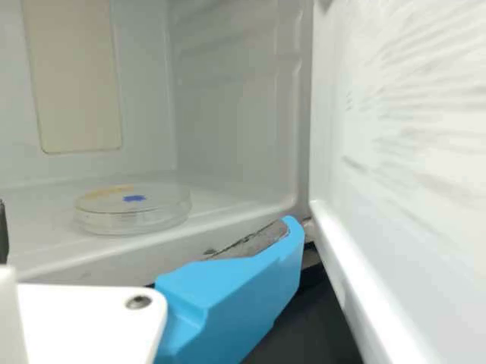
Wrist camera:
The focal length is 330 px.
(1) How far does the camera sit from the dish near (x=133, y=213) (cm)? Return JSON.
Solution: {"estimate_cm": 32.0}
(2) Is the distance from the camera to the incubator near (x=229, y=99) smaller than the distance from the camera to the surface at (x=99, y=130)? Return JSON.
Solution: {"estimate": true}
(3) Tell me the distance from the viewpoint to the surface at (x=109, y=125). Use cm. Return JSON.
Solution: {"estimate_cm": 48.7}
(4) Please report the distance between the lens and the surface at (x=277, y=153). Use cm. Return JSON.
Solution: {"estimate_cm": 34.1}
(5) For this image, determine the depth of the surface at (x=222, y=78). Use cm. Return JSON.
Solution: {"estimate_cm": 40.5}
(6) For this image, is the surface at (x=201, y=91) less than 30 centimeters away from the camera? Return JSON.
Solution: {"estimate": false}
